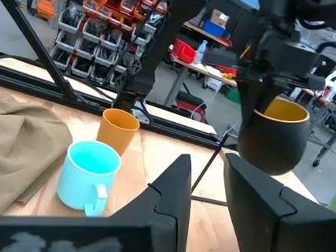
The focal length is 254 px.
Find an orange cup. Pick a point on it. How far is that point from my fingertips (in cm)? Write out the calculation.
Where the fingertips would meet: at (206, 163), depth ≈ 10.9 cm
Orange cup: at (120, 131), depth ≈ 49.9 cm
Forward = object depth - fingertip depth = 49.9 - 10.9 = 39.0 cm
Right of the fingertips ≈ -13.3 cm
Down from the fingertips ≈ 0.3 cm
Total distance = √(forward² + right² + down²) = √(39.0² + (-13.3)² + 0.3²) = 41.2 cm
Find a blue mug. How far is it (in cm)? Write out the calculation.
Pixel: (89, 173)
Edges: (74, 208), (100, 142)
Apparent size = √((100 - 74)² + (208 - 142)²) = 71 px
Physical size ≈ 11.2 cm
Depth = focal length × physical size / apparent size = 254 × 11.2 / 71 = 40.1 cm
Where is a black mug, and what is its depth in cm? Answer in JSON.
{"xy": [274, 138], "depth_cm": 37.0}
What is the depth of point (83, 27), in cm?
201.4
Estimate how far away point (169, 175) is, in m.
0.081
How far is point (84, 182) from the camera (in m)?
0.378
